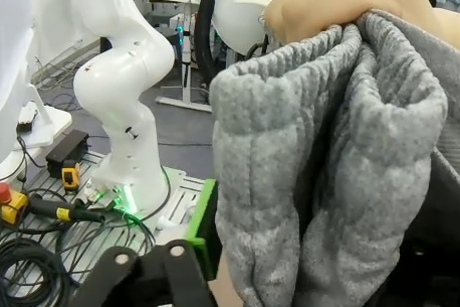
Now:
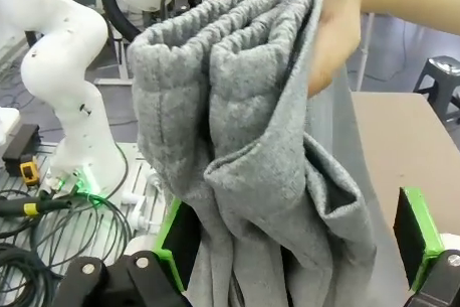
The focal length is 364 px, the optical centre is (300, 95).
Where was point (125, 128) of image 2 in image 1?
[176, 150]
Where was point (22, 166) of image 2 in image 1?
[64, 170]
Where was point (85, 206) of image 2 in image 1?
[119, 223]
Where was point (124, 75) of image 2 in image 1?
[186, 98]
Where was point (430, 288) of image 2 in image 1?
on the gripper
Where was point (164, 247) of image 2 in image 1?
on the gripper
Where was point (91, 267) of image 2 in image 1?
on the gripper
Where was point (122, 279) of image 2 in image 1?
on the gripper
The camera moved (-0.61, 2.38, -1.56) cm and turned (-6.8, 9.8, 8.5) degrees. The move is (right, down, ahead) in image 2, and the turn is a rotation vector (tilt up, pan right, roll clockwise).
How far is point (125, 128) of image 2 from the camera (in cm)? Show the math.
Same point in image 1: (176, 150)
Lens distortion: too large to triangulate
Estimated depth ≈ 227.6 cm
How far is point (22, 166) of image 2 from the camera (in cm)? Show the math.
Same point in image 1: (64, 170)
Lens distortion: too large to triangulate
Estimated depth ≈ 68.7 cm
